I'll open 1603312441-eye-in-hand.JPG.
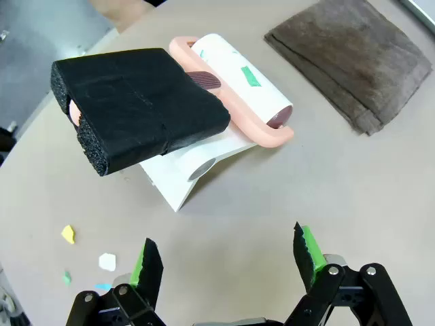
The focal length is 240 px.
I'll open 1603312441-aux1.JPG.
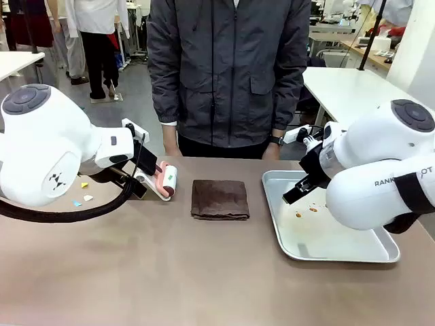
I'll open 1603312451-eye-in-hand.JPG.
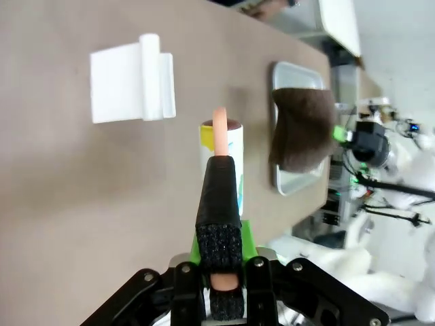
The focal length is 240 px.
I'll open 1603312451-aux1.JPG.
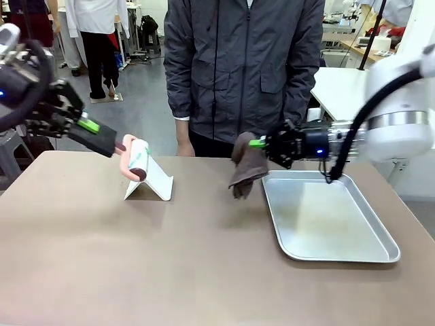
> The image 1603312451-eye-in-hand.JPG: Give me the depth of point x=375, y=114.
It's 0.447 m away.
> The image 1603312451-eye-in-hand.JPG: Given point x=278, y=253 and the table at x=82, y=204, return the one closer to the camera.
Looks like the table at x=82, y=204.
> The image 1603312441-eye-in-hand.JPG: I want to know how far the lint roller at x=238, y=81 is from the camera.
Close to 0.183 m.
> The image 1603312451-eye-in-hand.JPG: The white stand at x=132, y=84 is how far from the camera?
Roughly 0.290 m.
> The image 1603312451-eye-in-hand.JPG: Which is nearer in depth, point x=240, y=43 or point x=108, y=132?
Point x=108, y=132 is closest.
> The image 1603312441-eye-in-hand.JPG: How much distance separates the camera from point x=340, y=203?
Point x=340, y=203 sits about 0.226 m away.
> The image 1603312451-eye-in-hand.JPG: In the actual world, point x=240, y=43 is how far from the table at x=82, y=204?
~0.457 m
